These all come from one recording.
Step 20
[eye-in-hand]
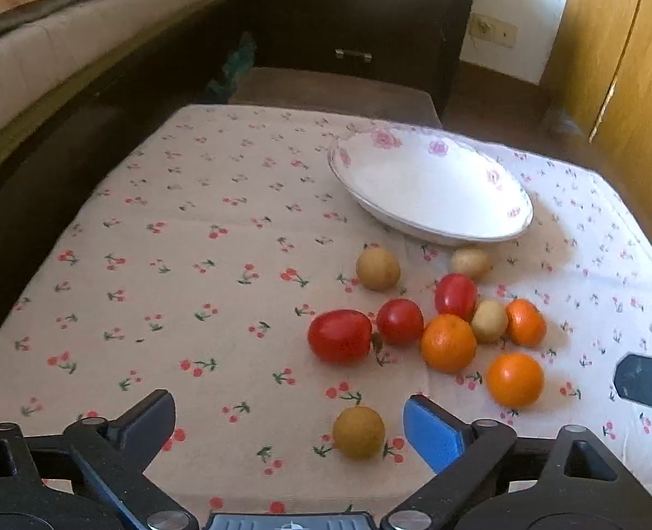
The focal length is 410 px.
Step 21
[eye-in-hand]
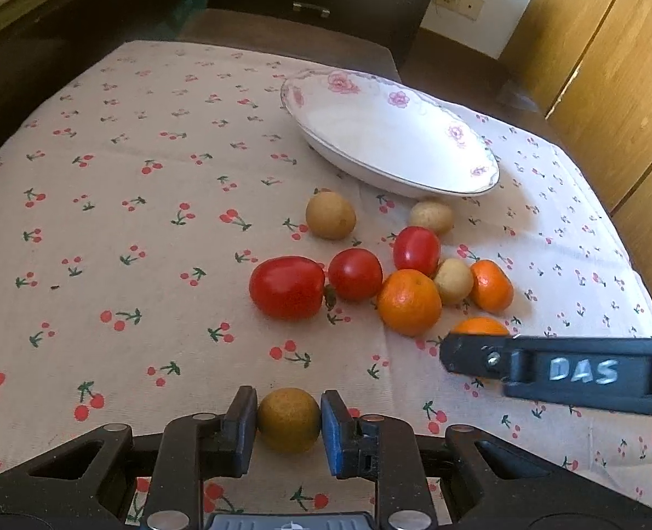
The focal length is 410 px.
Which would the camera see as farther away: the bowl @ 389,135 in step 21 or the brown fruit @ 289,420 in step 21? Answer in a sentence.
The bowl is farther.

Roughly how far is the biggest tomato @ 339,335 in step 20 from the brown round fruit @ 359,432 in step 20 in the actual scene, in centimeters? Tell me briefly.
Best guess: 5.6 cm.

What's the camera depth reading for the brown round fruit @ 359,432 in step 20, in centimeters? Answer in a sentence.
It's about 18.5 cm away.

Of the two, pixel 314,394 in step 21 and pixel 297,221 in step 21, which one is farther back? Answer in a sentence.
It's pixel 297,221 in step 21.

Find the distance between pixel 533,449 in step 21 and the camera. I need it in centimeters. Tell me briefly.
Somewhere near 19.3 cm.

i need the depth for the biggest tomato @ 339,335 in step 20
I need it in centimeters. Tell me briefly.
22.1 cm, roughly.

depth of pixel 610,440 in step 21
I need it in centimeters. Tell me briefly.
About 21.2 cm.

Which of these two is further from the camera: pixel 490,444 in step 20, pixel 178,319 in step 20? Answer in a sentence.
Pixel 178,319 in step 20 is deeper.

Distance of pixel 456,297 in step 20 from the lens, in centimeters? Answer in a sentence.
It's 25.8 cm away.

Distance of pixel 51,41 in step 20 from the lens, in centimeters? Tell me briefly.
Around 25.0 cm.

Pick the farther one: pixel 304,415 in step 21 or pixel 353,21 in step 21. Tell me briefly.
Looks like pixel 353,21 in step 21.

